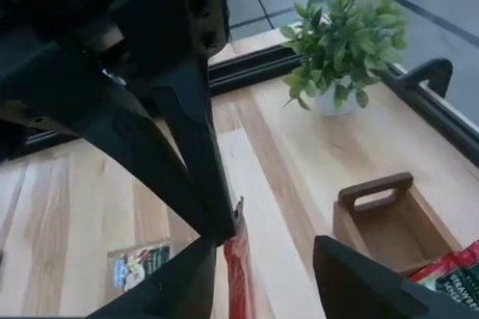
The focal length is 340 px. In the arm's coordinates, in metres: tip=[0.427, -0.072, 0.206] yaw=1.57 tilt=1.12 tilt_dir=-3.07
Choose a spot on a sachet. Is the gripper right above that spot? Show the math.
Sachet: at (238, 281)
Where the gripper would land: below the picture
Offset right in the picture ≈ -0.012 m
Offset up in the picture ≈ 0.002 m
Picture right, in the arm's axes = (cos(yaw), sin(yaw)) = (cos(1.57), sin(1.57)) = (0.001, 1.000)
Picture up, in the arm's axes = (-sin(yaw), cos(yaw)) = (-1.000, 0.001)
Move = offset right × picture right + offset up × picture up = -0.012 × (0.001, 1.000) + 0.002 × (-1.000, 0.001) = (-0.002, -0.012) m
Target = tip + move = (0.427, -0.072) + (-0.002, -0.012) = (0.425, -0.084) m
Length of the move = √((-0.002)² + (-0.012)²) = 0.012 m
Lined up (within 0.02 m)? 0.012 < 0.02, so yes
